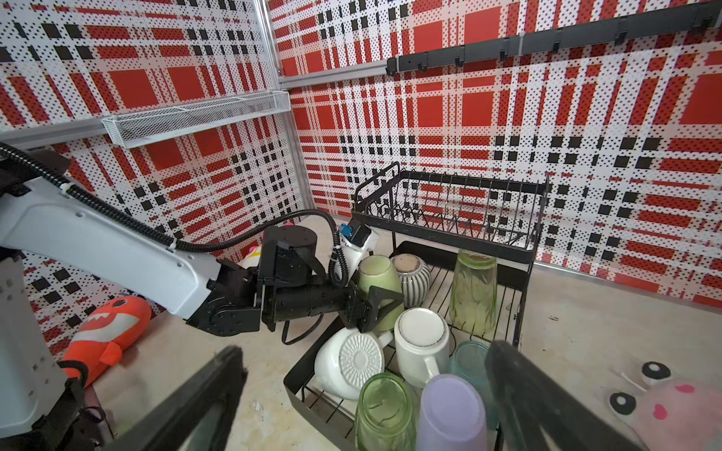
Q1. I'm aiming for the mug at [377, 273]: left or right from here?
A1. right

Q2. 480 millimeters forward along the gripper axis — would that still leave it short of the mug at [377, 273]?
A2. nope

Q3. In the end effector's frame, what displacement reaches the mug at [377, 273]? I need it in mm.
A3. right by 20, down by 165, forward by 270

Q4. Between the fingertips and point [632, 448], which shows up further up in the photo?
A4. the fingertips

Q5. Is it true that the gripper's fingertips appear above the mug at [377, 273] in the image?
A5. nope

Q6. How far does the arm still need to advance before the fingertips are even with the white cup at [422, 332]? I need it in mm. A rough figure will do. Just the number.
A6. 210

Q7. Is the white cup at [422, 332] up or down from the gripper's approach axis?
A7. down

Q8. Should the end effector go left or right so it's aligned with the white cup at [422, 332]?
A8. right

